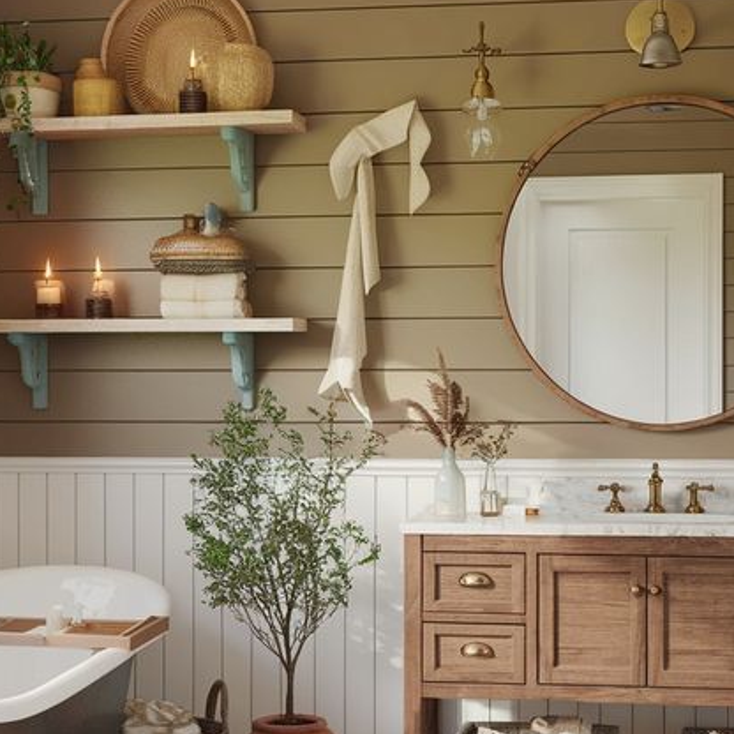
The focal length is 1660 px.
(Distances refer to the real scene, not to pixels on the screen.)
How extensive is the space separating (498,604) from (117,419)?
1.35m

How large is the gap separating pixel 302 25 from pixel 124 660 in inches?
74.5

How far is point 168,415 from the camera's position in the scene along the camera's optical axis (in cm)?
481

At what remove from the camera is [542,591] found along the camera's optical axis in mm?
4121

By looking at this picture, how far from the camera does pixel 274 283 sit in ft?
15.6

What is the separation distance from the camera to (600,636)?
4.10 m

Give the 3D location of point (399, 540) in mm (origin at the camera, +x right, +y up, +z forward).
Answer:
(93, -493, 4687)

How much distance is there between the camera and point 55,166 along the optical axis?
4.88m

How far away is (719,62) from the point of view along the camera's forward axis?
4.59 m

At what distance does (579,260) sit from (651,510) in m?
0.71

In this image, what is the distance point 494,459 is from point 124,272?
1.21m

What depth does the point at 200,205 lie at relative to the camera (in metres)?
4.80

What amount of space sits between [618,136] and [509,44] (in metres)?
0.40

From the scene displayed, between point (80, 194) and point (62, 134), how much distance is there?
8.8 inches

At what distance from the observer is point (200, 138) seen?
15.7 feet

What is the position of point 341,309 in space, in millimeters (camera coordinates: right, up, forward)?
(-72, 159, 4630)

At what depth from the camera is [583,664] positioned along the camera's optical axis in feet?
13.5

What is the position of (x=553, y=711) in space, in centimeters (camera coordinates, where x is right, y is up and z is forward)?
(52, -96, 460)
